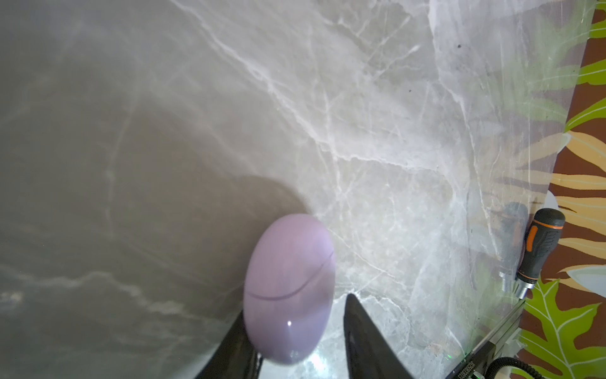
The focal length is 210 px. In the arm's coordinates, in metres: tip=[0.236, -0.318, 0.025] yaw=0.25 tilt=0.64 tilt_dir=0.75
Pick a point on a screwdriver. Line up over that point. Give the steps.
Screwdriver: pixel (548, 223)
Going straight down, the gripper lands at: (301, 307)
Offset right in the picture ~ 0.446 m
Offset up in the picture ~ -0.044 m, after correcting for the viewing angle (in raw pixels, the point is above the landing spot)
Picture right, in the arm's axes = (cos(yaw), sin(yaw)) = (cos(0.25), sin(0.25)) = (0.969, 0.247)
Picture up, in the arm's axes = (-sin(yaw), cos(yaw)) = (-0.247, 0.969)
Move = offset right * picture right + offset up * picture up = 0.446 * (0.969, 0.247) + (-0.044) * (-0.247, 0.969) = (0.443, 0.068) m
New position = tip + move = (0.236, -0.318) + (0.443, 0.068) = (0.679, -0.250) m
Length of the move = sqrt(0.443**2 + 0.068**2) = 0.448 m
Lined up already (within 0.02 m)? 0.448 >= 0.02, so no
